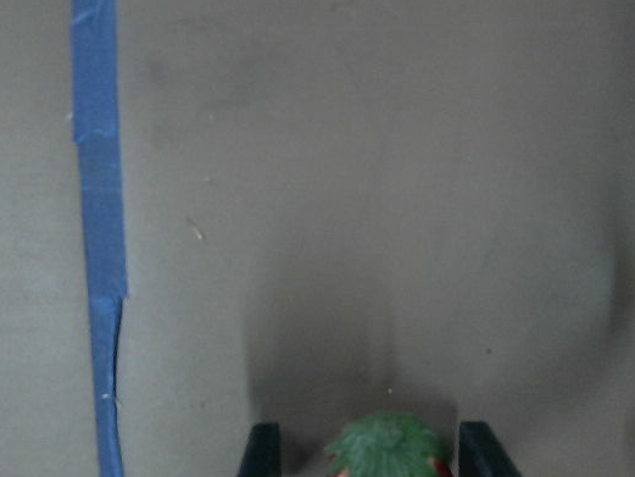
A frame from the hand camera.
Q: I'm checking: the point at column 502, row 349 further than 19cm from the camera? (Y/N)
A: N
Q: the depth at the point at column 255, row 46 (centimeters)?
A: Roughly 13.4cm
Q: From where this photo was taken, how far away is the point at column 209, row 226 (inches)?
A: Roughly 5.5in
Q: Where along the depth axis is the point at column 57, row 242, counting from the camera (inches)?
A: Roughly 5.5in
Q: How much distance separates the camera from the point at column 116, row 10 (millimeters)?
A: Roughly 131mm
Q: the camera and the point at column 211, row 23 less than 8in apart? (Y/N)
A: Y
